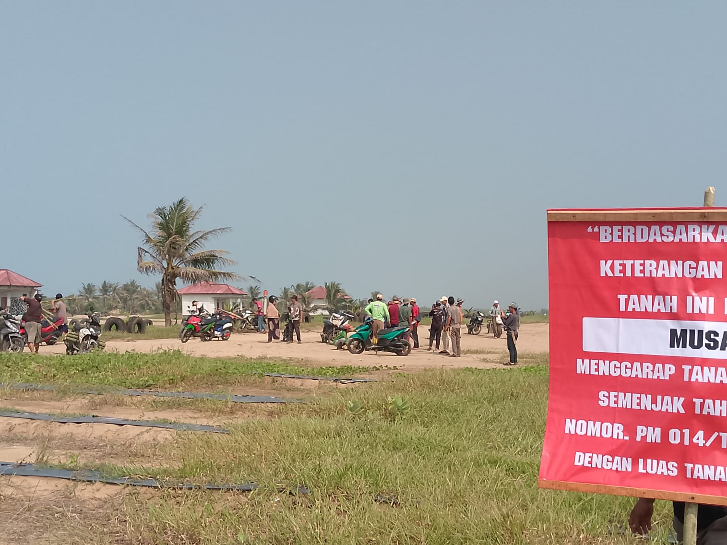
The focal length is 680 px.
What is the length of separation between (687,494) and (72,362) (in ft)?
41.9

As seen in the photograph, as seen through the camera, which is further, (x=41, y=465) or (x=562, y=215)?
(x=41, y=465)

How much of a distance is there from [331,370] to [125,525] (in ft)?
29.7

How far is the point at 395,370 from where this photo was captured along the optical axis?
14058mm

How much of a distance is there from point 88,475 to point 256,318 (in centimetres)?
2600

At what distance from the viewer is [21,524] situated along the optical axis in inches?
188

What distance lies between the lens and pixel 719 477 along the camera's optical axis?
2691 mm

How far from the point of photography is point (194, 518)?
4413 mm

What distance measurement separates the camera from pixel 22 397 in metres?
10.6

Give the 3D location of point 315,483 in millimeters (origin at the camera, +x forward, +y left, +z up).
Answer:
(5029, 355, -1560)

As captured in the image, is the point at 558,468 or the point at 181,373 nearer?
the point at 558,468

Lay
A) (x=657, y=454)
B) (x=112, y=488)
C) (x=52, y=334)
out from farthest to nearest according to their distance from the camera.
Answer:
(x=52, y=334) → (x=112, y=488) → (x=657, y=454)

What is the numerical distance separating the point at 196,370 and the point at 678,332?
10.5 meters

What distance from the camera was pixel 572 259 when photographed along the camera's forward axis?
3.04 m

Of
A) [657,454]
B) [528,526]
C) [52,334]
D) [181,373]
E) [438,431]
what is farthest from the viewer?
[52,334]

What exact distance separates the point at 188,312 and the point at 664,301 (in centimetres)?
5335

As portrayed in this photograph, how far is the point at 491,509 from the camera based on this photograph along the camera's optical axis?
14.1 feet

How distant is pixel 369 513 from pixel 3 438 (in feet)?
17.9

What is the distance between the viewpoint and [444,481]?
5.00 m

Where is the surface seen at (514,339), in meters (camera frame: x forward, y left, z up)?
(16.12, -3.59, -1.60)

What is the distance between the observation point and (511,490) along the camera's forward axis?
482 cm

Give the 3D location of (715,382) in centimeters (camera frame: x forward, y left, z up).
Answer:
(275, -143, -45)

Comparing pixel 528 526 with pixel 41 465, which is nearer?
pixel 528 526
